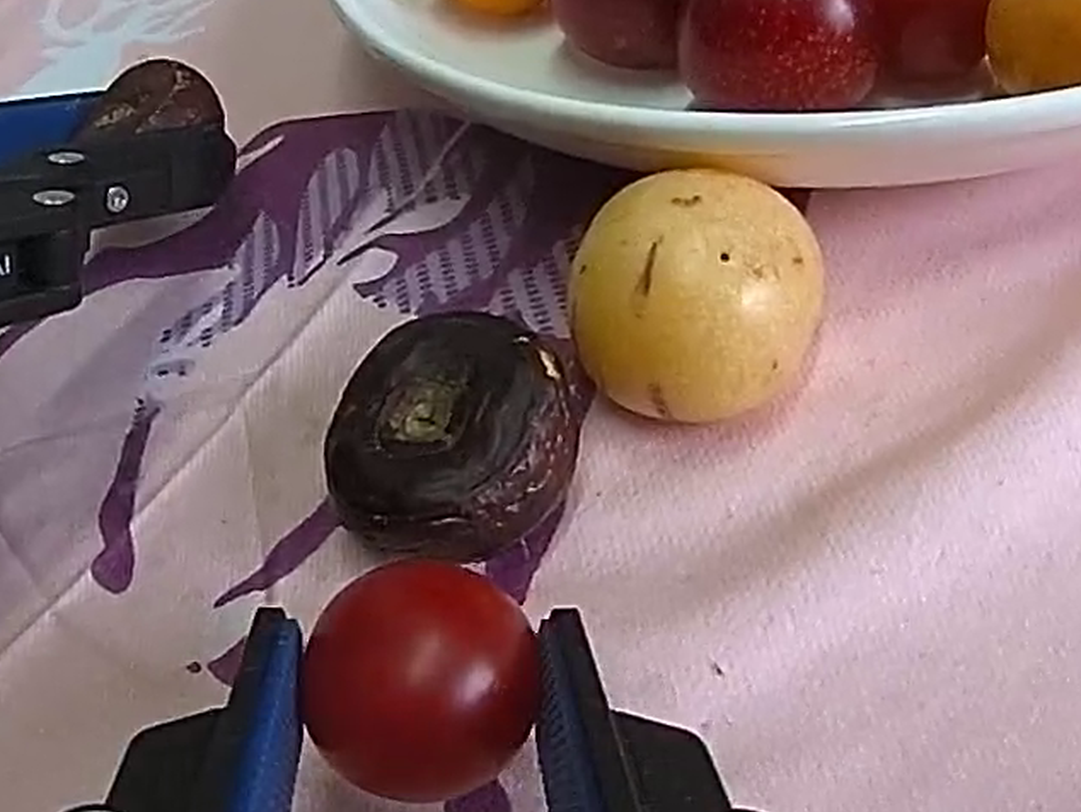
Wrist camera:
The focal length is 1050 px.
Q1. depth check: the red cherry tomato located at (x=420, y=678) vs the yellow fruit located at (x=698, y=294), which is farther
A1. Farther: the yellow fruit

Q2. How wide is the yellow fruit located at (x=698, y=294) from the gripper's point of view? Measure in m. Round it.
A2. Somewhere near 0.04 metres.

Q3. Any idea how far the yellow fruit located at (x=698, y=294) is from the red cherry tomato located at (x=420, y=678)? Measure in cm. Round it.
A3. Straight line: 7 centimetres.

